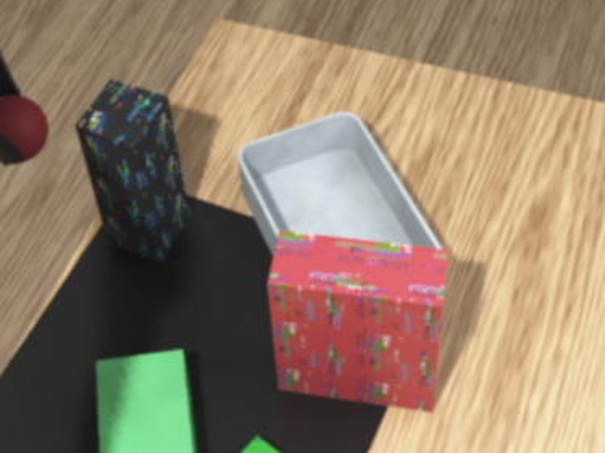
Prompt: What depth would a depth sensor at the camera report for pixel <321, 326>? Report lengths in feet.
Response: roughly 3.6 ft

Prompt: Which sits closer to the camera, pixel <313, 182> or the ball @ <20, 123>, in this frame?
Response: the ball @ <20, 123>

Prompt: Compute the norm of the vector from the ball @ <20, 123> to pixel <368, 141>. Report lengths in feet.
Response: roughly 1.4 ft

